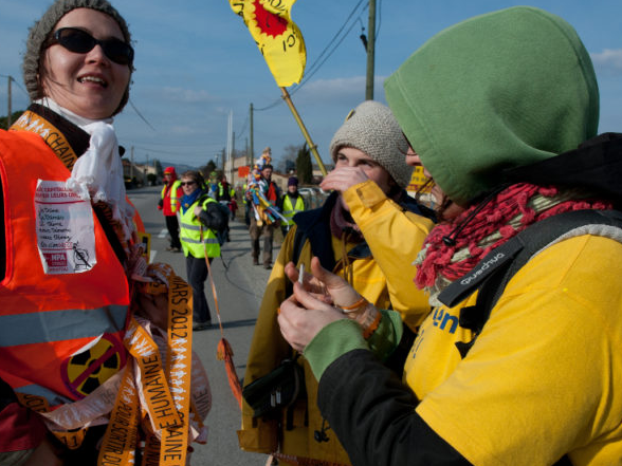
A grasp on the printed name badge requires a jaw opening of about 9.7 centimetres.
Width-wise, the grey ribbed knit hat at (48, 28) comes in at 22.6 centimetres.
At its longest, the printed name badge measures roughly 15.9 centimetres.
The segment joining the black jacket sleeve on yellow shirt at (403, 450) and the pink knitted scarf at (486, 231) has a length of 33.7 centimetres.
